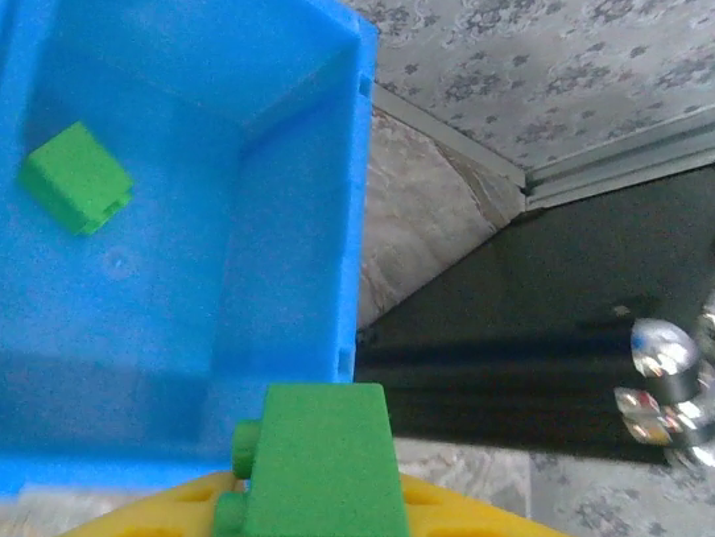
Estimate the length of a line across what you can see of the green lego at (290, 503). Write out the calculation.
Actual size ~ 2.5 cm
Edges: (218, 503), (403, 503)
Size in pixels = 403 - 218 = 185 px
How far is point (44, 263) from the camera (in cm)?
25.6
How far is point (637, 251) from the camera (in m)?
0.273
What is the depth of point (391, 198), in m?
0.423
